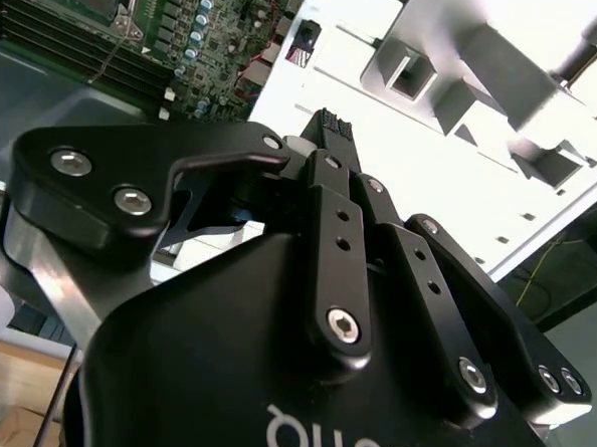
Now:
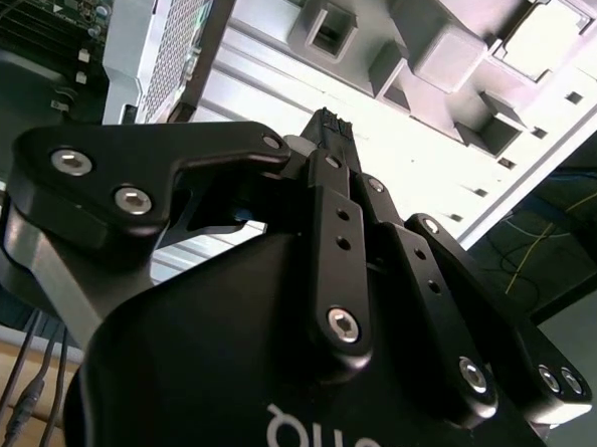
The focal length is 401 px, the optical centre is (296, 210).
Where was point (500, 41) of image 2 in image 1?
[565, 82]
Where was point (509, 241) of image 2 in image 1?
hidden
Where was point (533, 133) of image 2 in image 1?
[584, 162]
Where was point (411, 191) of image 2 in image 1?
[463, 215]
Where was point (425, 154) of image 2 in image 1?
[480, 182]
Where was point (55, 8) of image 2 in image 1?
[144, 50]
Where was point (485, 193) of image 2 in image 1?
[533, 217]
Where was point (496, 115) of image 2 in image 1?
[560, 150]
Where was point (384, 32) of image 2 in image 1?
[453, 73]
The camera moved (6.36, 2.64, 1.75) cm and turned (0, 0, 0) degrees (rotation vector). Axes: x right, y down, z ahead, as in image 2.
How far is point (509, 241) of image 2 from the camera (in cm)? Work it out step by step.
Same point in image 1: hidden, so can't triangulate
Depth ≈ 153.2 cm
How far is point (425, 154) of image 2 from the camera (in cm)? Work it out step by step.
Same point in image 1: (480, 182)
Lens distortion: small
Without the rotation = (480, 182) rotated by (0, 0, 0) degrees = (480, 182)
Shift in x = 480 − 425 = 55 px
Pixels from centre = 480 − 296 = 184 px
Depth = (focal length × move right − pixels from centre × move ahead) / shift = (401 × 6.36 − 184 × 1.75) / 55 = (2550.36 − 322) / 55 = 2228.36 / 55 = 40.5 cm
